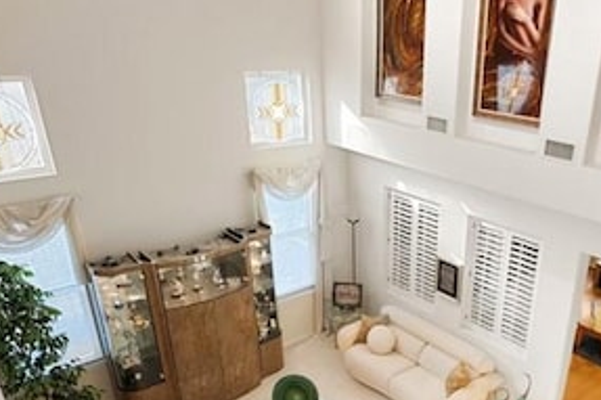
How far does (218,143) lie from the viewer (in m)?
7.21

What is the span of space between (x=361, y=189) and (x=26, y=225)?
4031 mm

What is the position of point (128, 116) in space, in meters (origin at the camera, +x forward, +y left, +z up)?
(6.66, 1.69, 0.81)

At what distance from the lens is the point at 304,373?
7519 mm

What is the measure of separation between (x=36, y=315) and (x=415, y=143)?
4219 millimetres

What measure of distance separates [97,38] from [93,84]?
439mm

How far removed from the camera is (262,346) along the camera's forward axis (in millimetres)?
7420

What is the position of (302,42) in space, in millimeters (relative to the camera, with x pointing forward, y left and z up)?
(7592, -136, 1933)

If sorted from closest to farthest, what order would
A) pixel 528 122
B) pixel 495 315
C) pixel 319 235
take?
pixel 528 122
pixel 495 315
pixel 319 235

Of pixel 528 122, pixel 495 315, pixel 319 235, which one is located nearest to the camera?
pixel 528 122

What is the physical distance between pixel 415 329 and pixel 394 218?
1.60 m

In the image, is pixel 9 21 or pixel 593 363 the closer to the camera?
pixel 9 21

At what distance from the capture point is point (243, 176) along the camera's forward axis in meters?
7.44

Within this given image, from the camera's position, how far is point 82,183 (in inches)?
256

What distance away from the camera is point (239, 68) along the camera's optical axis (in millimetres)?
7214

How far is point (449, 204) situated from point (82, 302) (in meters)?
4.32

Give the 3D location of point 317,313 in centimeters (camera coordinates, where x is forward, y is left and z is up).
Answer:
(844, -29, -176)

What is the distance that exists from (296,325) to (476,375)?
300 centimetres

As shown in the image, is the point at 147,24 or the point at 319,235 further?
the point at 319,235

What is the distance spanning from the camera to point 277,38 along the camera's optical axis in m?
7.41

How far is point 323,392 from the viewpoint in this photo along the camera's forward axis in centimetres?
707

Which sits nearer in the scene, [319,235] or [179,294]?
[179,294]

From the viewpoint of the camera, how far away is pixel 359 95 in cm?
726
